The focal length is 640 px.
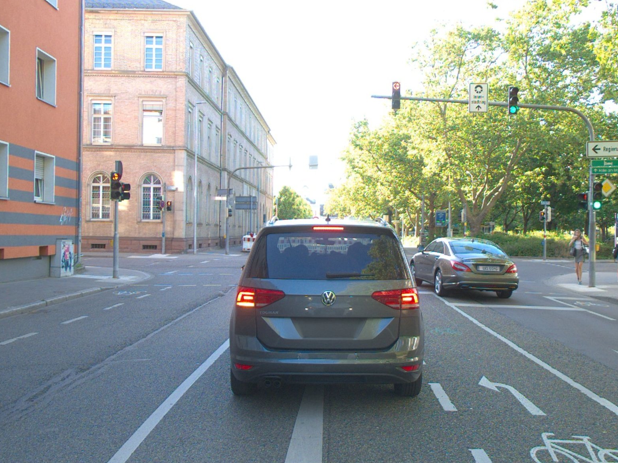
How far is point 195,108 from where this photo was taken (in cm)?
4082

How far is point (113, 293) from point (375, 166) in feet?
171

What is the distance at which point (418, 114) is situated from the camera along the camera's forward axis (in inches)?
1906

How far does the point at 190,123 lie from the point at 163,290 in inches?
993

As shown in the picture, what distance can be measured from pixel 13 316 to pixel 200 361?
19.8 ft

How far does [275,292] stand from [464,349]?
4052 mm

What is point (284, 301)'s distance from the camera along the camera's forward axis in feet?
17.3

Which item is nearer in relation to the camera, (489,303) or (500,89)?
(489,303)

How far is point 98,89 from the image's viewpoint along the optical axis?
38280 mm

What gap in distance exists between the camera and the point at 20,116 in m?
17.2

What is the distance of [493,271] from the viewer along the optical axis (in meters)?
14.8

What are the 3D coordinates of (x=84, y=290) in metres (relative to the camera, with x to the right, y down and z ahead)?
(-5.47, 1.37, 15.89)

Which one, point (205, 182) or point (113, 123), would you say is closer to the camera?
point (113, 123)

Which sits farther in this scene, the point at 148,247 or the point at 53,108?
the point at 148,247

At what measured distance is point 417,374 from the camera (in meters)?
5.31

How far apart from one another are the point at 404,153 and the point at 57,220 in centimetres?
4291

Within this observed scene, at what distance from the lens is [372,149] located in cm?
6407

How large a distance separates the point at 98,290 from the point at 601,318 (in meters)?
11.7

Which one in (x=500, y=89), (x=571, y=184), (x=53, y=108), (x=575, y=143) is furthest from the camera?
(x=571, y=184)

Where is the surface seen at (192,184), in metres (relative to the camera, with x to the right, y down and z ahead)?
(-7.31, -2.81, 40.54)

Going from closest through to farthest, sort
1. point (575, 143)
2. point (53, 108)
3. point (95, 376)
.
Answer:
point (95, 376) < point (53, 108) < point (575, 143)

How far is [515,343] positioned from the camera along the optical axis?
29.6 ft

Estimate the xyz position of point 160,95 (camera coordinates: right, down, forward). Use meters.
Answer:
(-8.71, -7.64, 38.13)
